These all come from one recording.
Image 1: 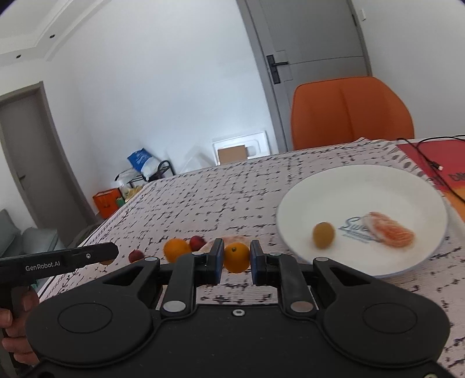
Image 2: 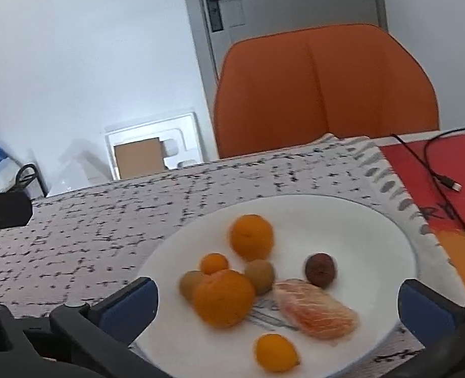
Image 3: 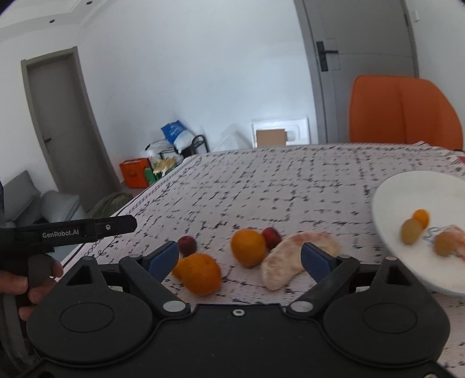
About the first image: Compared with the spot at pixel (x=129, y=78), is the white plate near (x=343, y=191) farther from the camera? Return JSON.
{"estimate": false}
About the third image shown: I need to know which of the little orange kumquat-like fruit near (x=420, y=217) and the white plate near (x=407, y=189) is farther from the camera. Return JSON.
{"estimate": "white plate"}
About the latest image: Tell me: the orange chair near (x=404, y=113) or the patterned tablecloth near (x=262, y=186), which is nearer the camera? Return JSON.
{"estimate": "patterned tablecloth"}
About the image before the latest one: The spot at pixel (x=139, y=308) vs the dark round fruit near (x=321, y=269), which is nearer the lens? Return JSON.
{"estimate": "spot at pixel (x=139, y=308)"}
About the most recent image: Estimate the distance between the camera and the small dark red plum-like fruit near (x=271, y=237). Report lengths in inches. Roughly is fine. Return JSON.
{"estimate_in": 9}
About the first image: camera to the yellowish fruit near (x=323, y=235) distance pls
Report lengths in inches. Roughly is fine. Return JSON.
{"estimate_in": 8}
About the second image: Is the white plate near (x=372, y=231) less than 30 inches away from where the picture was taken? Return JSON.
{"estimate": true}
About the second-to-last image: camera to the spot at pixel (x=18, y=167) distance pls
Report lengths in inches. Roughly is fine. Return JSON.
{"estimate_in": 72}
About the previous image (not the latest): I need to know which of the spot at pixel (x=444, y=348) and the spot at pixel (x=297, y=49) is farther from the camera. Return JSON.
{"estimate": "spot at pixel (x=297, y=49)"}
